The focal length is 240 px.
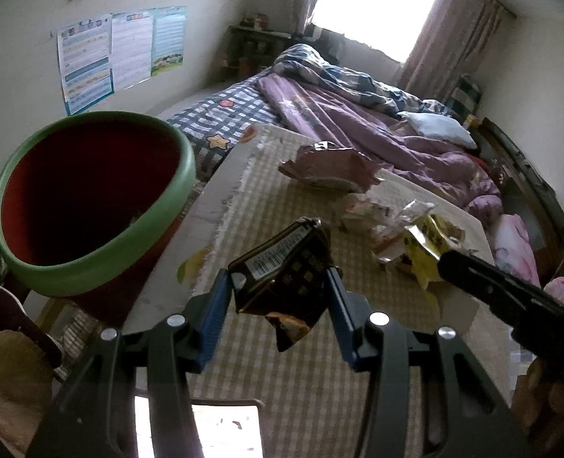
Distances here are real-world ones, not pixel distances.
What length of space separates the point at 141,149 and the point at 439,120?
1.664 m

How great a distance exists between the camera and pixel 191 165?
20.2 cm

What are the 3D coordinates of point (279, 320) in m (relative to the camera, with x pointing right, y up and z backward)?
(-0.001, -0.043, -0.106)

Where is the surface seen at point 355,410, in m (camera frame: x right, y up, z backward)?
(0.064, -0.160, -0.155)

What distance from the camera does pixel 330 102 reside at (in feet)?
4.036

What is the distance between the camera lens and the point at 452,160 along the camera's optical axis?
1.021m

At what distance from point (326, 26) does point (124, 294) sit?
2.942m

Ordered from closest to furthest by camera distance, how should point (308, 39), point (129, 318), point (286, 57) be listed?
point (129, 318), point (286, 57), point (308, 39)

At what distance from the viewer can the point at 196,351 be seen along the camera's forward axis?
0.069 m

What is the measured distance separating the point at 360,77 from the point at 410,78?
1.175 meters

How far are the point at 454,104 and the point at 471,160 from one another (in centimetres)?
138.5

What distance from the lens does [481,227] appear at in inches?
15.67

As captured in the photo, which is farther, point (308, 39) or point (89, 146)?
point (308, 39)

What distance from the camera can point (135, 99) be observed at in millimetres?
1330

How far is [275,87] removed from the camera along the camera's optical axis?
1234 mm

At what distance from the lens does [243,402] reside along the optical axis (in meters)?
0.141

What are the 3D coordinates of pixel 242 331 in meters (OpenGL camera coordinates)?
(-0.032, -0.085, -0.181)

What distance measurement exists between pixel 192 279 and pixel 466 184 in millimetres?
1441

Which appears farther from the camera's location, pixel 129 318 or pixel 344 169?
pixel 344 169

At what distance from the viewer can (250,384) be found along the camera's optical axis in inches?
6.12

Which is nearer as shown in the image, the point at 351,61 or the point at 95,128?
the point at 95,128

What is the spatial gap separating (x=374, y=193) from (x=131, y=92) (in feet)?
5.858

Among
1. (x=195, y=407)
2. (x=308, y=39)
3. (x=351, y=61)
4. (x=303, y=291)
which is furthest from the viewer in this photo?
(x=351, y=61)
